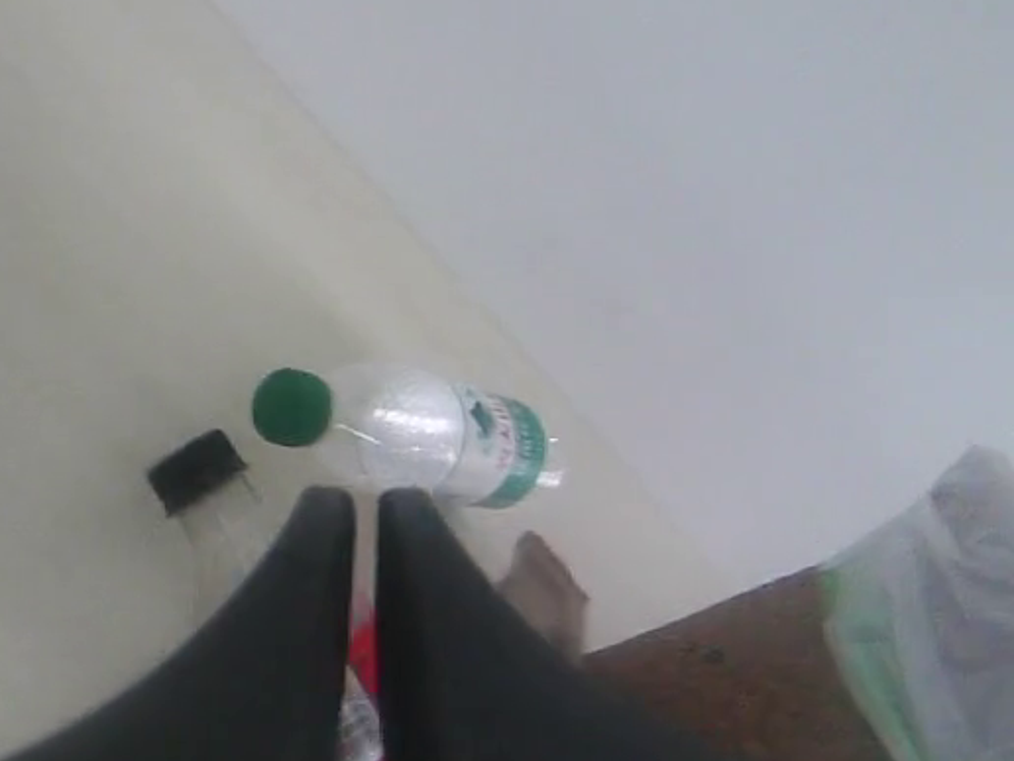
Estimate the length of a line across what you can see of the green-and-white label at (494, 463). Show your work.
Actual size: about 4.8 cm
Endpoints: (487, 507), (505, 398)
Size in the image = sqrt((505 - 487)^2 + (507 - 398)^2) = 110 px
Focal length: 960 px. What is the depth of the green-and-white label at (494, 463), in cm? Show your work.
Distance = focal length * actual size / size in the image = 960 * 4.8 / 110 = 41.9 cm
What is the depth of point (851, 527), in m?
0.670
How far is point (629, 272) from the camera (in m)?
0.596
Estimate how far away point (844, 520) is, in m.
0.667
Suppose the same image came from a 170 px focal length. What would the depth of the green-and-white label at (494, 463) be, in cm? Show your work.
Distance = focal length * actual size / size in the image = 170 * 4.8 / 110 = 7.4 cm
